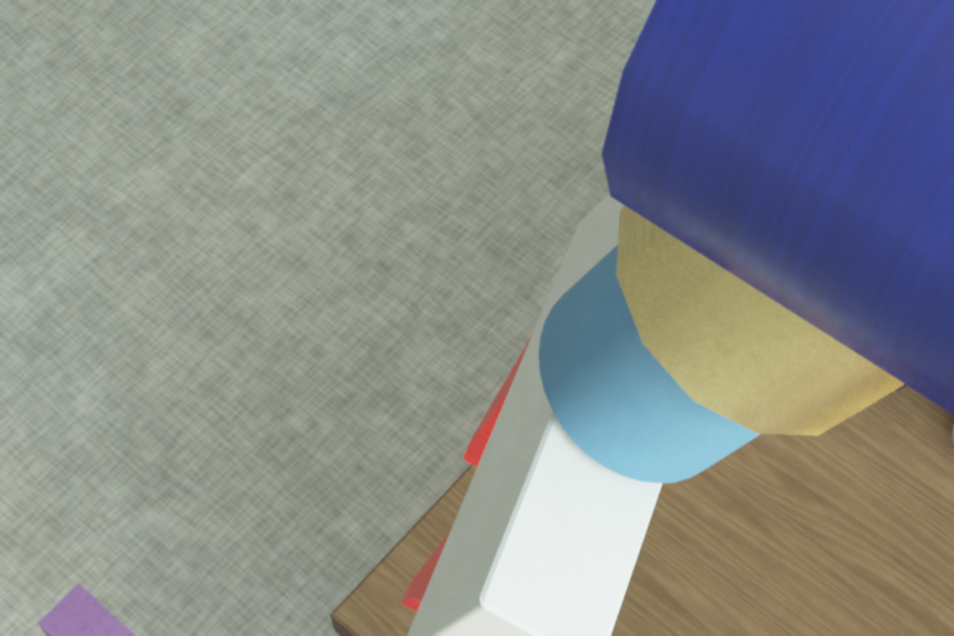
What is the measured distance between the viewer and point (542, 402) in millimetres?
411

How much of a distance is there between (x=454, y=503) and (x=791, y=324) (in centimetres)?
55.3

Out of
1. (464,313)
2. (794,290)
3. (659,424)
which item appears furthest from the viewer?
(464,313)

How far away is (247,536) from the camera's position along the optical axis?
1.759m

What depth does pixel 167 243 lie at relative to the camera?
6.341 ft

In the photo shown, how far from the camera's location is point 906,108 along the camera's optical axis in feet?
0.875

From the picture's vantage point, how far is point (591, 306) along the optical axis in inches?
14.77

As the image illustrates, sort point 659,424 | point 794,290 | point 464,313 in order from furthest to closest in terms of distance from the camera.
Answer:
point 464,313 → point 659,424 → point 794,290

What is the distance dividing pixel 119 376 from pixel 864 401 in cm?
158.8

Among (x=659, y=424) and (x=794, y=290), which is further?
(x=659, y=424)

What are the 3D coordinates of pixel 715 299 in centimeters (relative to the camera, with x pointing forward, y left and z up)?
(32.4, -4.6, 0.4)

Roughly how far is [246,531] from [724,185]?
151.9cm

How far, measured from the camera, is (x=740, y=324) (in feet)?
1.059

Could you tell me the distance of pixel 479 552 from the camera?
1.277ft

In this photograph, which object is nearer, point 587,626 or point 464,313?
point 587,626

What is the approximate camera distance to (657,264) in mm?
336

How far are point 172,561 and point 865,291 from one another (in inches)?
60.41

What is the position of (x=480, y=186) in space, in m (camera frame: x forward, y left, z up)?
(1.961, -0.004, 0.154)

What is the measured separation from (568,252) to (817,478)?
0.422m

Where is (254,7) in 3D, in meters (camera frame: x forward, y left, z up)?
(2.096, 0.277, 0.388)

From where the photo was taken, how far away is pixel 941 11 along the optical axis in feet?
0.875

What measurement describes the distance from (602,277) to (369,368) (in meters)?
1.485

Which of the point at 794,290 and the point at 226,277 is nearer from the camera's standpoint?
the point at 794,290
